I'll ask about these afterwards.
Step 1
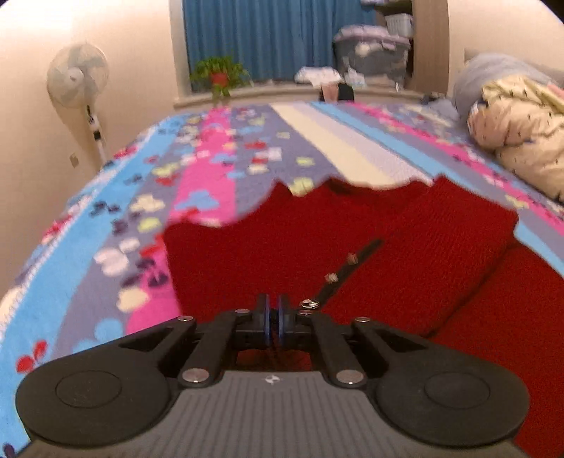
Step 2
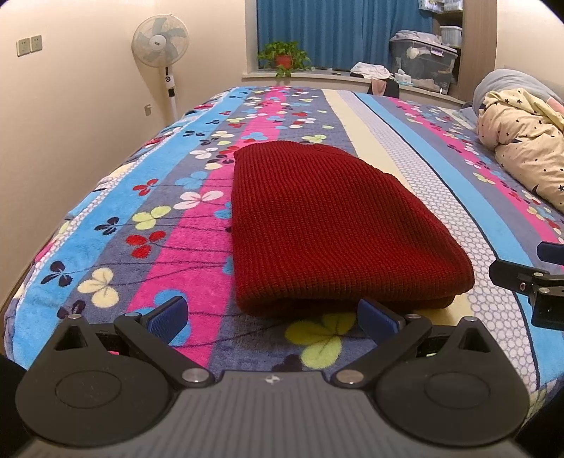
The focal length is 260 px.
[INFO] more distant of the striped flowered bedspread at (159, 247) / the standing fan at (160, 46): the standing fan
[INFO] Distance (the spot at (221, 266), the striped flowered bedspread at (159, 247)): 0.10 m
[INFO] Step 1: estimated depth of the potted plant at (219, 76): 1.66 m
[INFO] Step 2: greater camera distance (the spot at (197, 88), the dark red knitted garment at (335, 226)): the spot at (197, 88)
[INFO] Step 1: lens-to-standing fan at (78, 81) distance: 1.04 m
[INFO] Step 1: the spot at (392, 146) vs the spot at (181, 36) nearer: the spot at (392, 146)
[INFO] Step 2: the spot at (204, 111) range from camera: 0.95 m
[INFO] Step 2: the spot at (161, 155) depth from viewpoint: 0.61 m
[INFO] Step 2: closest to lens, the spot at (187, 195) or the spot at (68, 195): the spot at (187, 195)
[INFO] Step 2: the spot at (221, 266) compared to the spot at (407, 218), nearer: the spot at (407, 218)
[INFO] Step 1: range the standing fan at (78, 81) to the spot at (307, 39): 1.93 m
